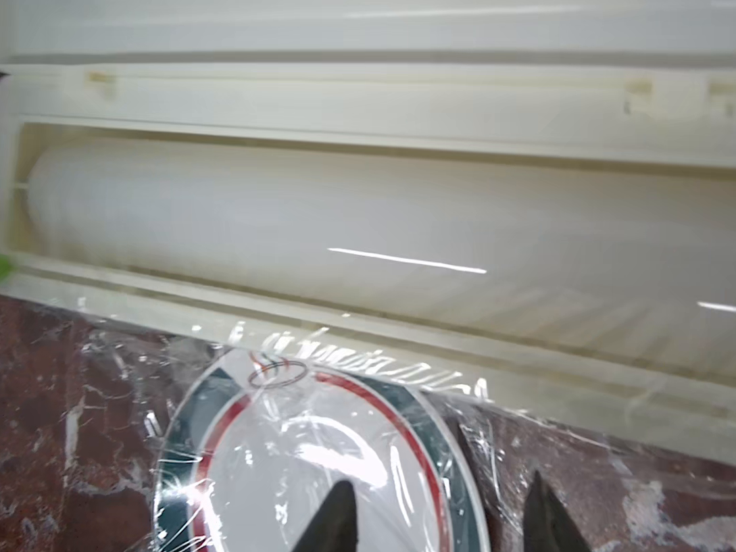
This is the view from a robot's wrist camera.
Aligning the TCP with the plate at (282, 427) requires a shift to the left.
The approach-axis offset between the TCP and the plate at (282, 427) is 4.4 inches.
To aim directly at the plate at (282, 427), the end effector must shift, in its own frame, down.
